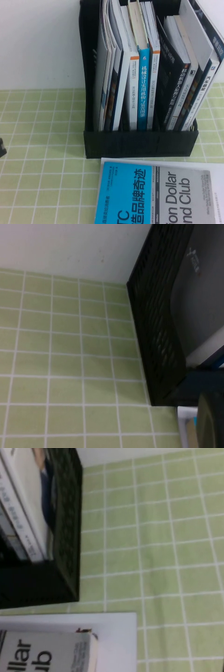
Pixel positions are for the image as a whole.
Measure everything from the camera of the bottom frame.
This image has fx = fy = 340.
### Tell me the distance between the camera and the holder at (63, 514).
0.434 m

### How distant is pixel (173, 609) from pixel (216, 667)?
0.084 m

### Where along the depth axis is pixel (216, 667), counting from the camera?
0.368 m

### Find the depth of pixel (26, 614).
0.443 m

